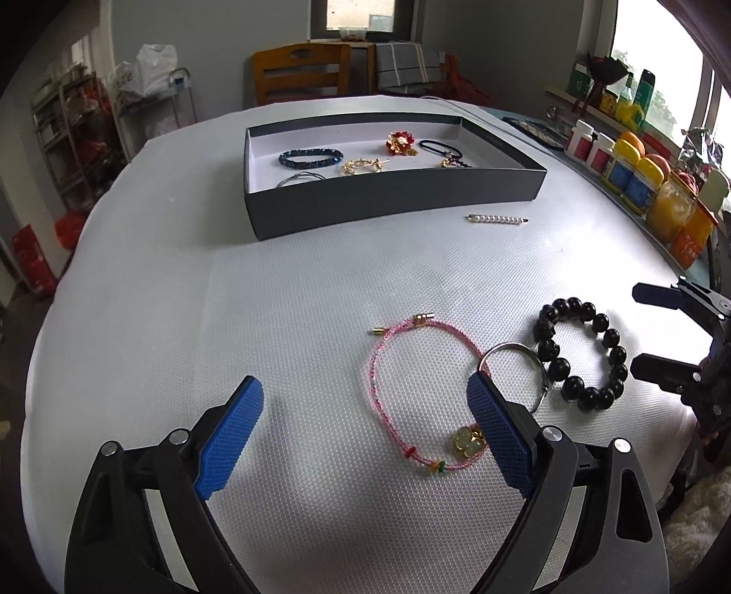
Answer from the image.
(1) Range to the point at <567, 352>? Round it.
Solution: roughly 0.15 m
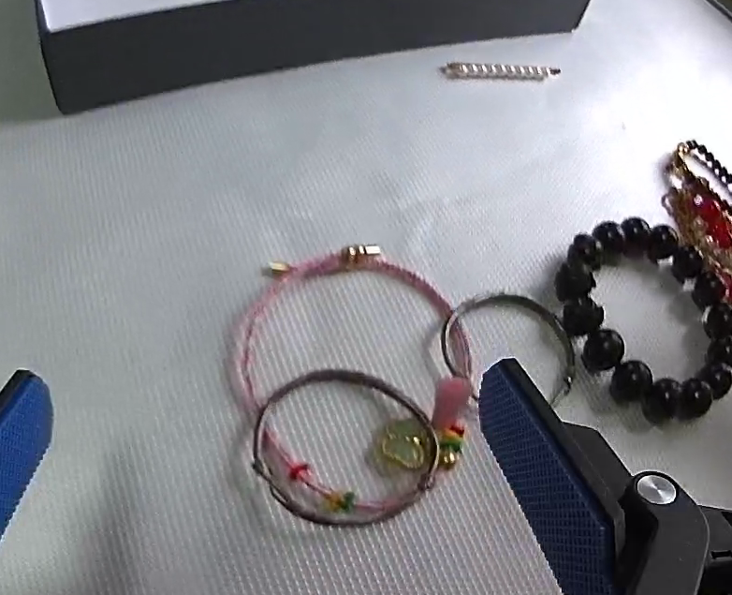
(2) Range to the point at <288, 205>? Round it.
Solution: roughly 0.19 m
